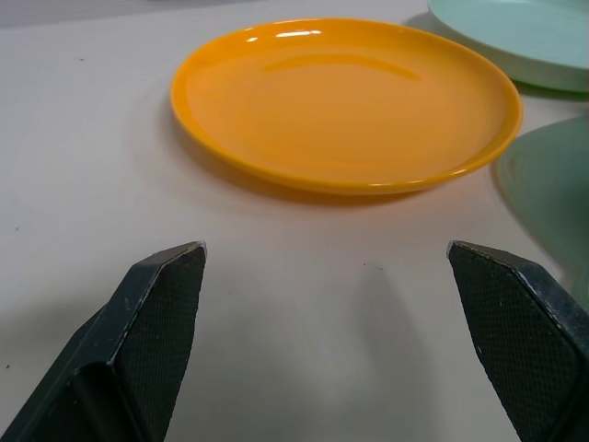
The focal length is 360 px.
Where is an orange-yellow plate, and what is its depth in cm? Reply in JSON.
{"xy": [345, 102], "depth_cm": 22.9}
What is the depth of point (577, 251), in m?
0.149
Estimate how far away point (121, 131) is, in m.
0.214
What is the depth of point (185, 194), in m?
0.175
